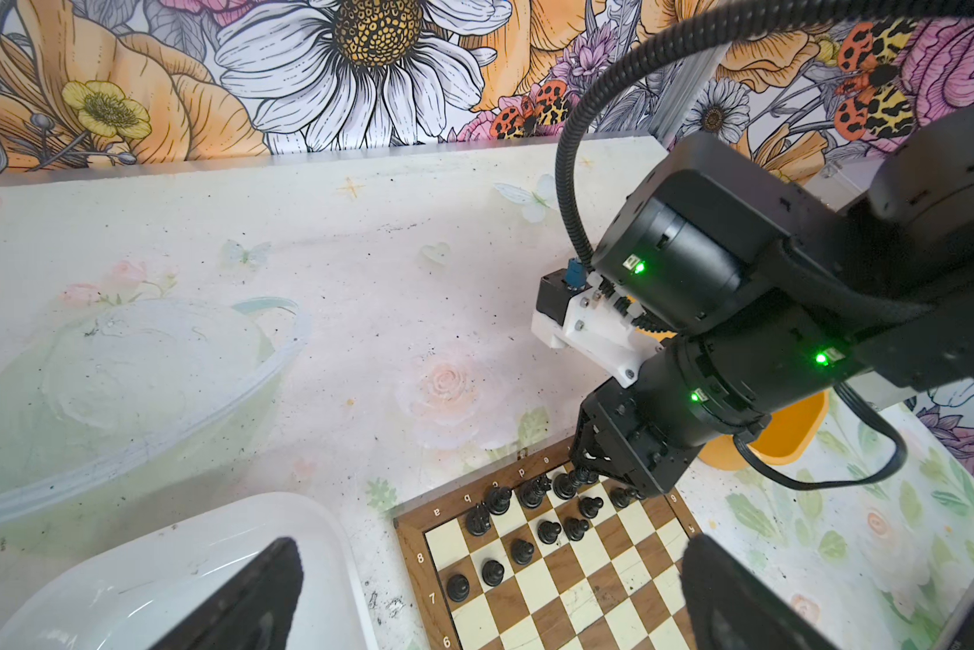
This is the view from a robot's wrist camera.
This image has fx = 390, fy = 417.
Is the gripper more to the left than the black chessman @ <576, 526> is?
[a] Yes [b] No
[a]
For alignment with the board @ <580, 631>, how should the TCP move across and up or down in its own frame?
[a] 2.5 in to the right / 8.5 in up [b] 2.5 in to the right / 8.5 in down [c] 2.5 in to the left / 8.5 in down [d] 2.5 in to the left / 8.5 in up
[b]
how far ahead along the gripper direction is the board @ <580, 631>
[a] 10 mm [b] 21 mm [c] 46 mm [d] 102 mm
[d]
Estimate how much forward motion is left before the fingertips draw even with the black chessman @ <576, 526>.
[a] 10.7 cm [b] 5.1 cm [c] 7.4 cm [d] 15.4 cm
[d]
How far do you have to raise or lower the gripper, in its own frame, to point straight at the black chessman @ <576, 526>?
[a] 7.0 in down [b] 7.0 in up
[a]
